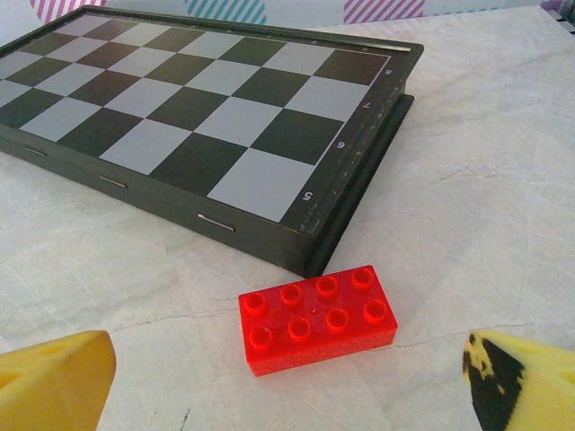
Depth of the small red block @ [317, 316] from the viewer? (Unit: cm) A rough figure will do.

Its depth is about 15 centimetres.

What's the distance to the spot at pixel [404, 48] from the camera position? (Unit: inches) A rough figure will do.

Looks like 10 inches.

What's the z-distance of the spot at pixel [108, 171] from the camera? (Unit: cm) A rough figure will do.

Roughly 21 centimetres.

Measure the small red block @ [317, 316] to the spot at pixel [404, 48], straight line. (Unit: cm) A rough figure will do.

Around 20 centimetres, point to point.

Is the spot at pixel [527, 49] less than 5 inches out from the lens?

No

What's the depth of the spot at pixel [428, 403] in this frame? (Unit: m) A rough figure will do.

Roughly 0.14 metres from the viewpoint.

